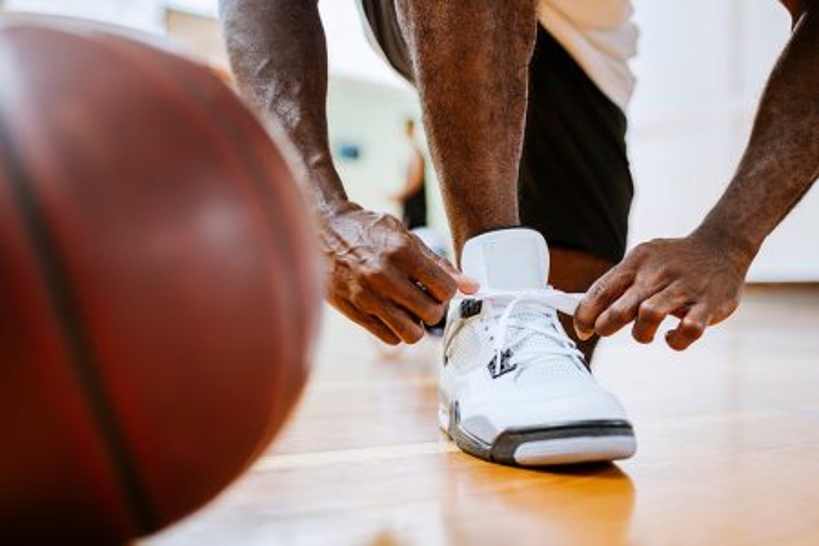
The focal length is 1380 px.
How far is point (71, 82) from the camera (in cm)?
77.7
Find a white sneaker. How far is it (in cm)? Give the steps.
Position in the image: (523, 366)
Edges: (475, 237), (557, 463)
Apparent size = sqrt((557 - 475)**2 + (463 - 237)**2) = 240 px
Real size ~ 19.5 cm
Distance from the camera = focal length * real size / apparent size = 1380 * 19.5 / 240 = 112.1 cm
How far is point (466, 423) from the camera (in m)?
1.129
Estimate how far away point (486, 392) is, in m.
1.114
